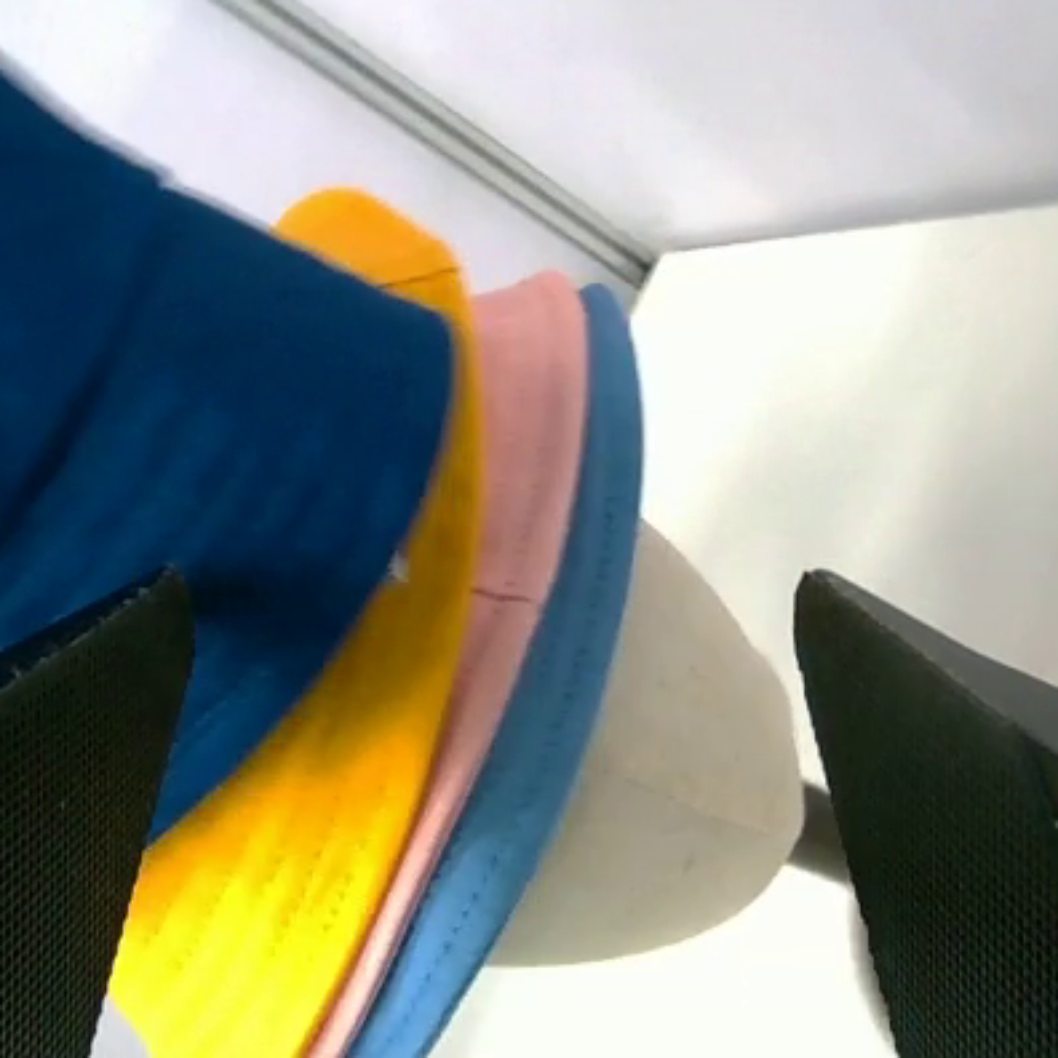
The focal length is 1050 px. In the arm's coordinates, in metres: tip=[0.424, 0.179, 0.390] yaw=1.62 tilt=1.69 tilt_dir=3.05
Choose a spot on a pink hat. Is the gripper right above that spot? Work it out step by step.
Pink hat: pixel (530, 455)
Spot straight below the gripper: right of the image
Gap right in the image ≈ -0.010 m
Gap up in the image ≈ 0.048 m
Image right, in the arm's axes = (cos(yaw), sin(yaw)) = (cos(1.62), sin(1.62)) = (-0.049, 0.999)
Image up, in the arm's axes = (-sin(yaw), cos(yaw)) = (-0.999, -0.049)
Move = gap right * image right + gap up * image up = -0.010 * (-0.049, 0.999) + 0.048 * (-0.999, -0.049) = (-0.047, -0.012) m
Target = tip + move = (0.424, 0.179) + (-0.047, -0.012) = (0.377, 0.167) m
Length of the move = sqrt((-0.047)^2 + (-0.012)^2) = 0.049 m
Lined up (within 0.02 m)? 0.049 >= 0.02, so no
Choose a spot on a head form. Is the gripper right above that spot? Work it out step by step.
Head form: pixel (669, 776)
Spot straight below the gripper: right of the image
Gap right in the image ≈ -0.041 m
Gap up in the image ≈ 0.020 m
Image right, in the arm's axes = (cos(yaw), sin(yaw)) = (cos(1.62), sin(1.62)) = (-0.049, 0.999)
Image up, in the arm's axes = (-sin(yaw), cos(yaw)) = (-0.999, -0.049)
Move = gap right * image right + gap up * image up = -0.041 * (-0.049, 0.999) + 0.020 * (-0.999, -0.049) = (-0.018, -0.042) m
Target = tip + move = (0.424, 0.179) + (-0.018, -0.042) = (0.406, 0.137) m
Length of the move = sqrt((-0.018)^2 + (-0.042)^2) = 0.046 m
Lined up (within 0.02 m)? 0.046 >= 0.02, so no
